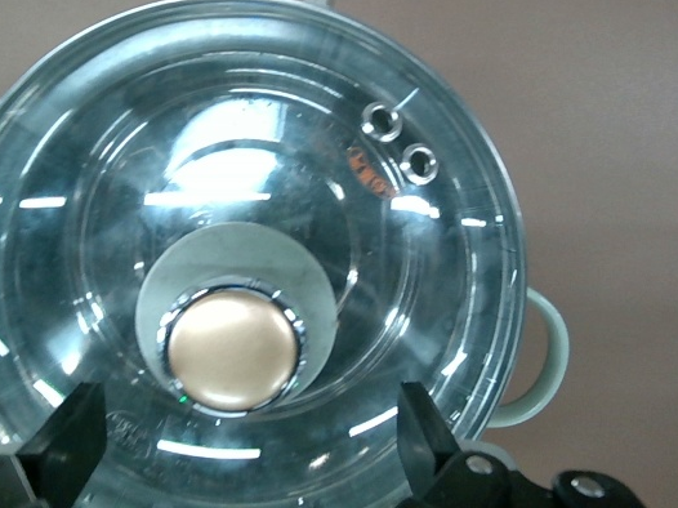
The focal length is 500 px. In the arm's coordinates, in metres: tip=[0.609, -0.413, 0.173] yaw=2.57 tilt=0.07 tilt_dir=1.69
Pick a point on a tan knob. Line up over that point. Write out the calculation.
Tan knob: pixel (232, 343)
Spot straight below the gripper: (252, 393)
Gap right in the picture ≈ -0.005 m
Gap up in the picture ≈ 0.026 m
Picture right, in the arm's axes = (cos(yaw), sin(yaw)) = (cos(2.57), sin(2.57)) = (-0.841, 0.541)
Picture up, in the arm's axes = (-sin(yaw), cos(yaw)) = (-0.541, -0.841)
Move = gap right * picture right + gap up * picture up = -0.005 * (-0.841, 0.541) + 0.026 * (-0.541, -0.841) = (-0.010, -0.025) m
Goal = tip + move = (0.609, -0.413) + (-0.010, -0.025) = (0.599, -0.438) m
Distance to move = sqrt((-0.010)^2 + (-0.025)^2) = 0.027 m
Lined up before the move (within 0.02 m)? 0.027 >= 0.02, so no
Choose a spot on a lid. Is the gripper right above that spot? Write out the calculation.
Lid: pixel (190, 250)
Spot straight below the gripper: (252, 393)
Gap right in the picture ≈ -0.019 m
Gap up in the picture ≈ 0.047 m
Picture right, in the arm's axes = (cos(yaw), sin(yaw)) = (cos(2.57), sin(2.57)) = (-0.841, 0.541)
Picture up, in the arm's axes = (-sin(yaw), cos(yaw)) = (-0.541, -0.841)
Move = gap right * picture right + gap up * picture up = -0.019 * (-0.841, 0.541) + 0.047 * (-0.541, -0.841) = (-0.009, -0.050) m
Goal = tip + move = (0.609, -0.413) + (-0.009, -0.050) = (0.600, -0.463) m
Distance to move = sqrt((-0.009)^2 + (-0.050)^2) = 0.051 m
Lined up (within 0.02 m)? 0.051 >= 0.02, so no
